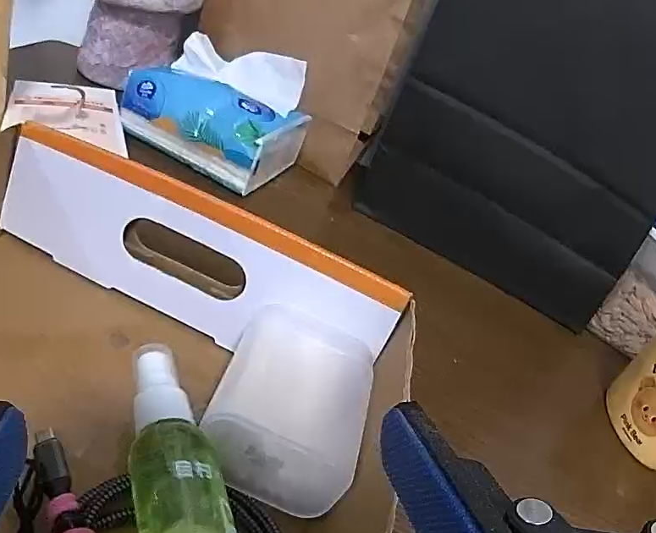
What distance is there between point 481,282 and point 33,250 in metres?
0.356

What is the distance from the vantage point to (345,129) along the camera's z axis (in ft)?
1.519

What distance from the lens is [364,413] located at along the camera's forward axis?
217 mm

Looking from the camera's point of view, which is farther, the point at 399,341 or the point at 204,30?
the point at 204,30

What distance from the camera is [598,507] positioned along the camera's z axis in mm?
289

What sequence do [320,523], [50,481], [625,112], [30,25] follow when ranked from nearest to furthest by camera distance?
[50,481] < [320,523] < [625,112] < [30,25]

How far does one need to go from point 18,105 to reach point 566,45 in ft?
1.436

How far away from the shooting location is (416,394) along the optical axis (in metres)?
0.304

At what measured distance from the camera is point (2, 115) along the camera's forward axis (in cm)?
32.5

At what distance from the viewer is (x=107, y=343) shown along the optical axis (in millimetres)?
236

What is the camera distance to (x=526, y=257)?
1.434 ft

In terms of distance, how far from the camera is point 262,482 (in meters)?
0.189

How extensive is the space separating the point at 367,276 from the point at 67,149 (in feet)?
0.531

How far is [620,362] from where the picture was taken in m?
0.450

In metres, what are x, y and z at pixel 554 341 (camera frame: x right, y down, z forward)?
(0.202, 0.063, 0.424)

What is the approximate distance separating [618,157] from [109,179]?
15.14 inches

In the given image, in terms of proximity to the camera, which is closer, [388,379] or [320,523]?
[320,523]

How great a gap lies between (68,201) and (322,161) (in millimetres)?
273

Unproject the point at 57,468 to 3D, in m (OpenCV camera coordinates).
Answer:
(-0.094, 0.074, 0.159)

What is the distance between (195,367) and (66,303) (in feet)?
0.248

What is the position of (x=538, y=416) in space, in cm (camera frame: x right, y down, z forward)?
(15.2, 10.2, 33.5)

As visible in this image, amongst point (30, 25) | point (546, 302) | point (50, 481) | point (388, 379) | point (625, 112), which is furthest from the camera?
point (30, 25)

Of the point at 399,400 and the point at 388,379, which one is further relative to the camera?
the point at 388,379
